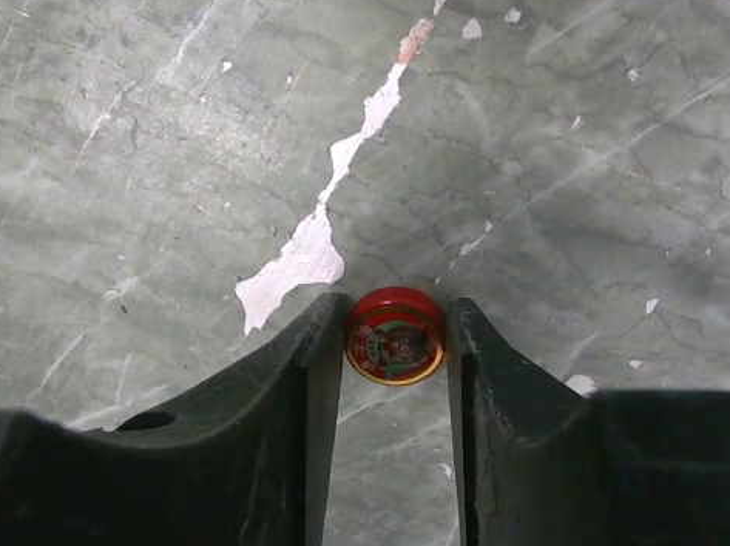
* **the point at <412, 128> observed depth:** 13.2 cm.
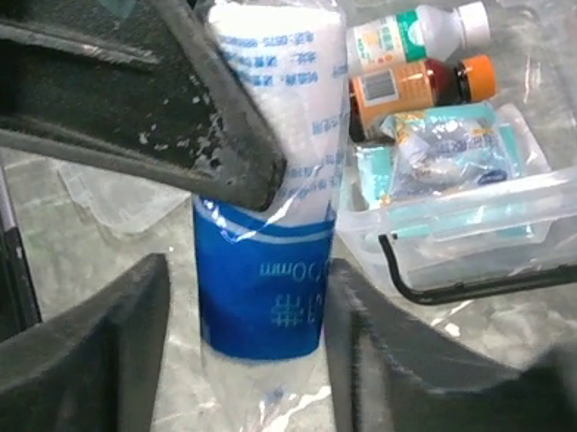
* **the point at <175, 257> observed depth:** 43.0 cm.
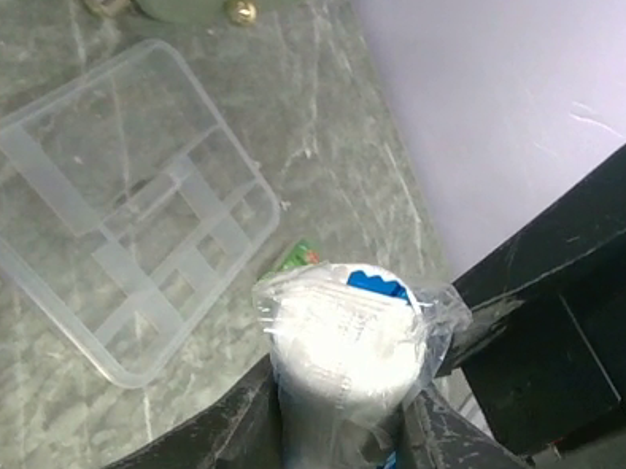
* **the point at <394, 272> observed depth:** 65.7 cm.
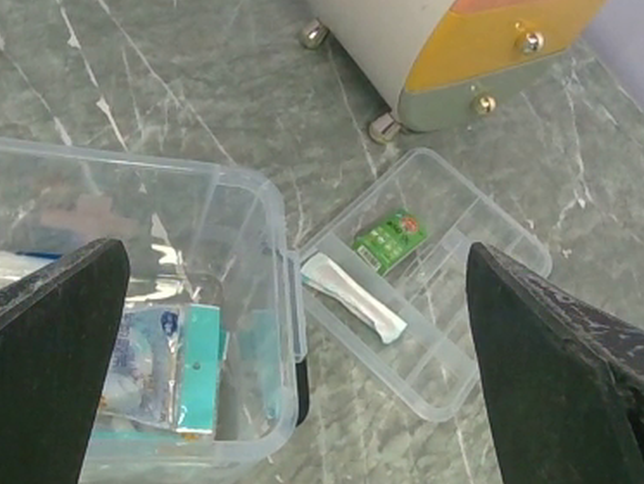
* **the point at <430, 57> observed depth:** 49.7 cm.
